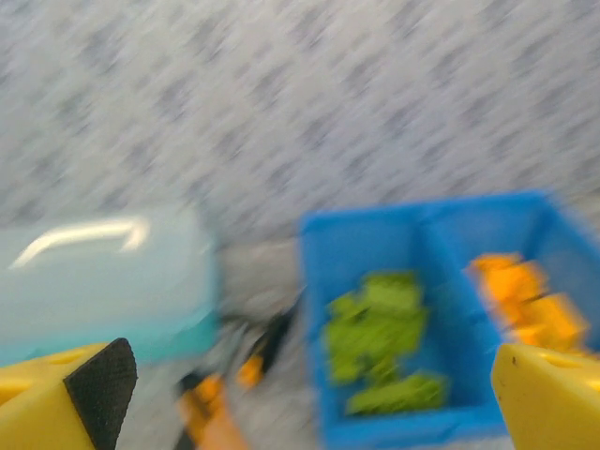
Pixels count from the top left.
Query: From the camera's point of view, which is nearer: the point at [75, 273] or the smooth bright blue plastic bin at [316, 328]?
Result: The smooth bright blue plastic bin at [316, 328] is nearer.
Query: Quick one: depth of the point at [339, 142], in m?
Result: The camera is 0.514 metres from the point at [339, 142].
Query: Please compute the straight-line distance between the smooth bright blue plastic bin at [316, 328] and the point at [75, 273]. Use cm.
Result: 25.5 centimetres
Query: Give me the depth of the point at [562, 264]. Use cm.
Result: The depth is 41.2 centimetres.
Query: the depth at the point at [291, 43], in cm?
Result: The camera is 42.6 centimetres from the point at [291, 43].
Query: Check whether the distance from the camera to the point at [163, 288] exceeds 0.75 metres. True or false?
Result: False
